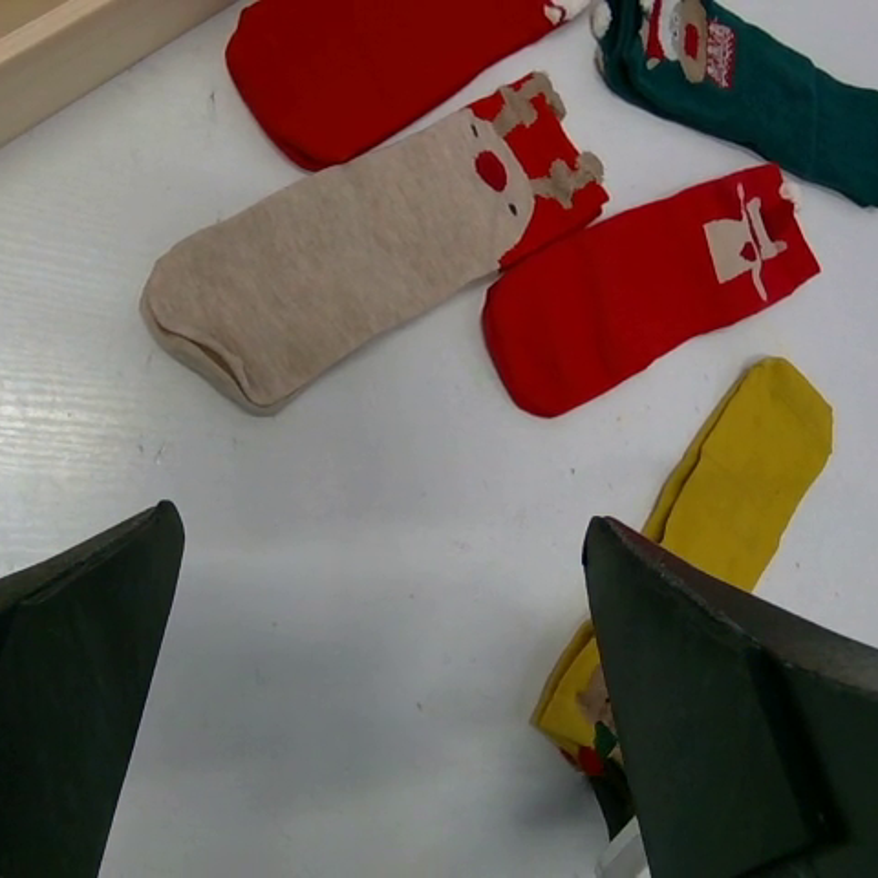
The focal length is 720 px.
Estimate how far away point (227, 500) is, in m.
0.306
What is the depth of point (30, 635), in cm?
9.1
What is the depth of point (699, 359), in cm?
42.3
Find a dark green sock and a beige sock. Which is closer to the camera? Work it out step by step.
Dark green sock: pixel (683, 59), depth: about 42.1 cm
Beige sock: pixel (277, 291), depth: about 30.9 cm
Compare the depths: 30.9 < 42.1
Closer to the camera: beige sock
